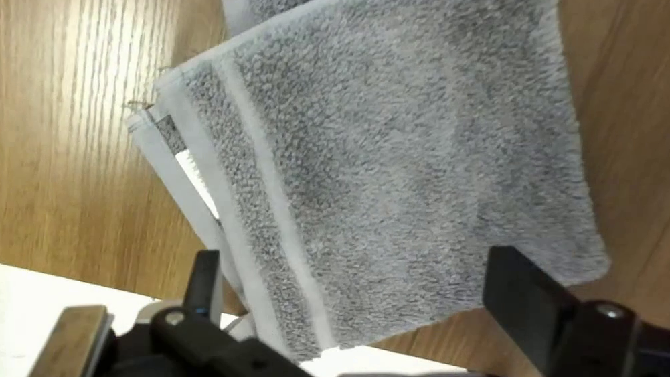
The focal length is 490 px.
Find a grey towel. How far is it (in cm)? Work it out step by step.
Position in the image: (375, 118)
Opposite edges: (215, 202), (571, 102)
Apparent size = √((571 - 215)² + (202 - 102)²) = 370 px
Physical size ≈ 17.4 cm
Distance from the camera = focal length × physical size / apparent size = 490 × 17.4 / 370 = 23.0 cm
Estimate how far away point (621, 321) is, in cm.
11.2
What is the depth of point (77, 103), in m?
0.244
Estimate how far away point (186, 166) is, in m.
0.245
